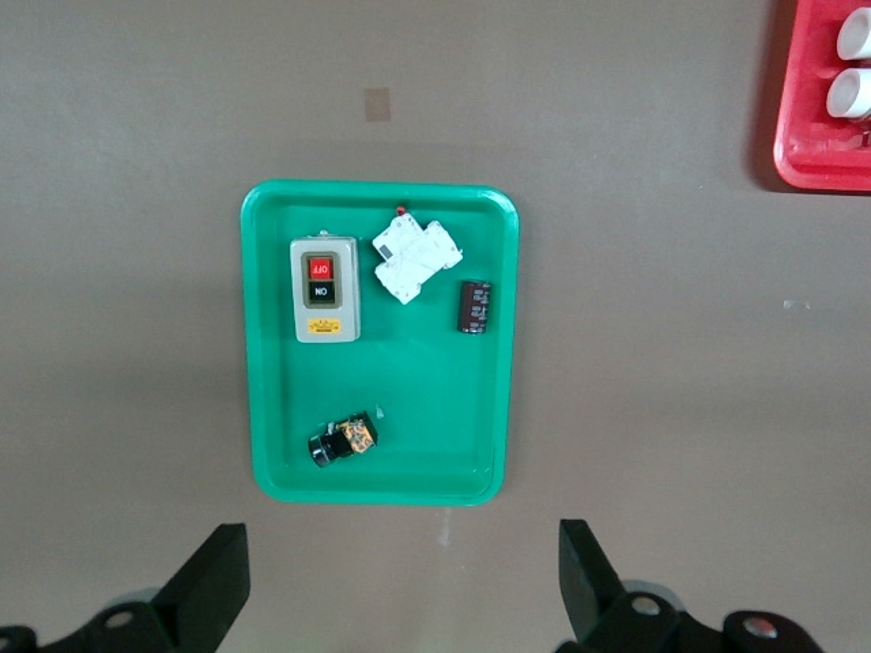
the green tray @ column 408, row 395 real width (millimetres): 263
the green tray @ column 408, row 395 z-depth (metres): 0.562
